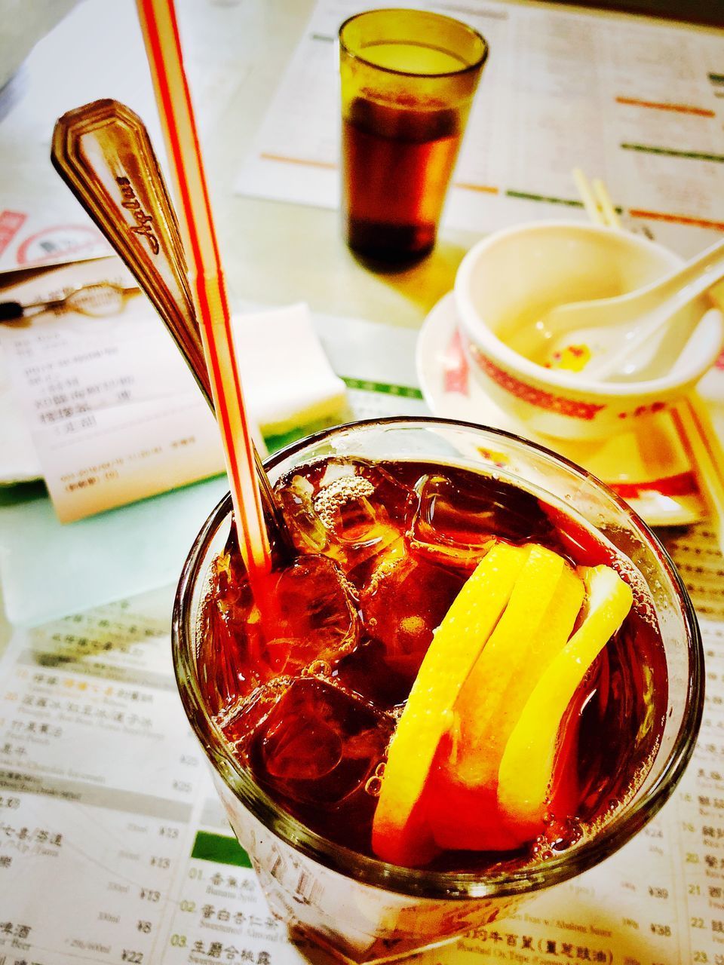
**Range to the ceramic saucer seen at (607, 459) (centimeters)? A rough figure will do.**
Somewhere near 33 centimeters.

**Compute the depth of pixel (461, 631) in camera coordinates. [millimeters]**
Close to 208 millimeters.

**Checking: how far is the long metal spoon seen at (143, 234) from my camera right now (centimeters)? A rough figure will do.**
Around 17 centimeters.

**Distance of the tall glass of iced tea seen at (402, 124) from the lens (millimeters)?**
The tall glass of iced tea seen at (402, 124) sits about 362 millimeters away.

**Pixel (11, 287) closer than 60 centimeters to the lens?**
yes

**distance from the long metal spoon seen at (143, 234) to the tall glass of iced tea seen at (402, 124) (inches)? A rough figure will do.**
Estimated: 9 inches.

